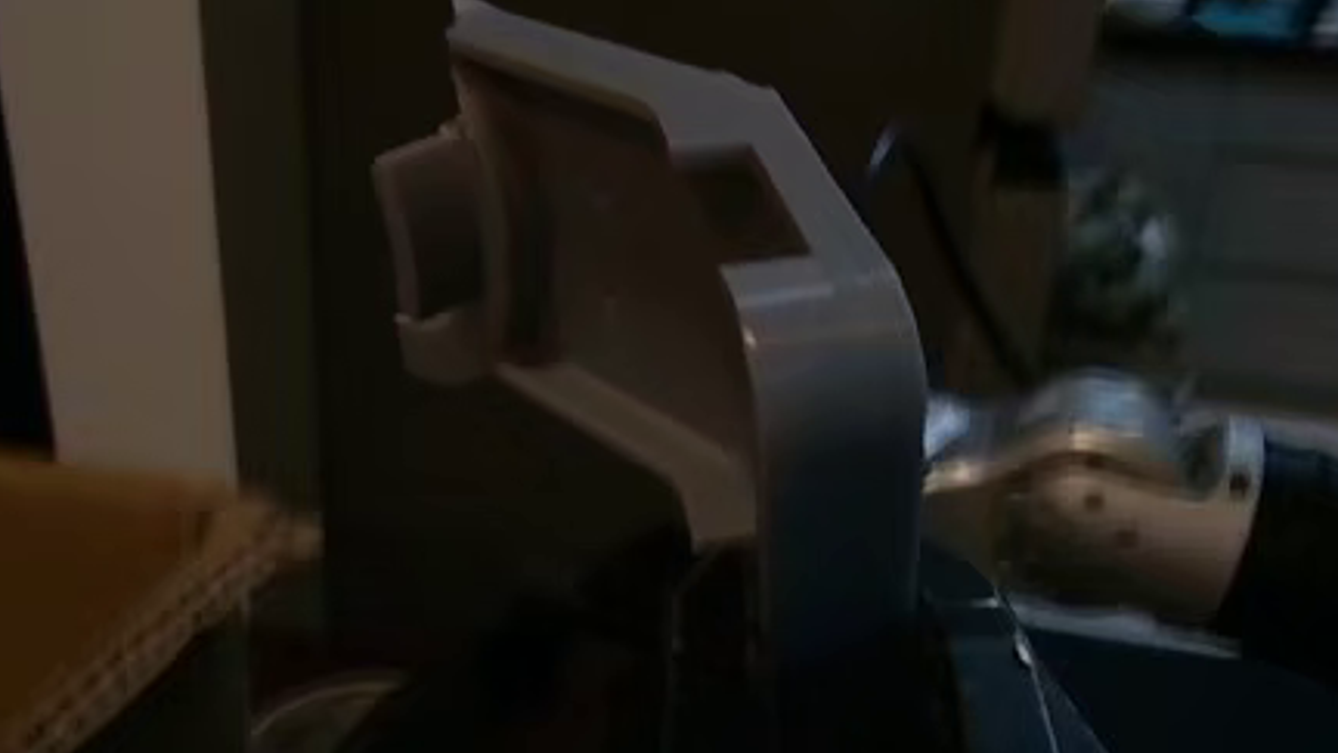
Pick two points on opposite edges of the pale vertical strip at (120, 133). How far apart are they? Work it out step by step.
Physical span ≈ 13.0 cm
Opposite edges: (10, 143), (205, 127)
Span in pixels = √((205 − 10)² + (143 − 127)²) = 196 px
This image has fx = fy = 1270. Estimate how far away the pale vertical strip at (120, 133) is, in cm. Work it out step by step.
Distance = focal length × physical span / span in pixels = 1270 × 13.0 / 196 = 84.2 cm
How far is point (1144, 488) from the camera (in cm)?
28.9
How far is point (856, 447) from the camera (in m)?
0.089
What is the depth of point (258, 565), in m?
0.252
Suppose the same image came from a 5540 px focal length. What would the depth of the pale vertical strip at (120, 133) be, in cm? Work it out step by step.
Distance = focal length × physical span / span in pixels = 5540 × 13.0 / 196 = 367.4 cm
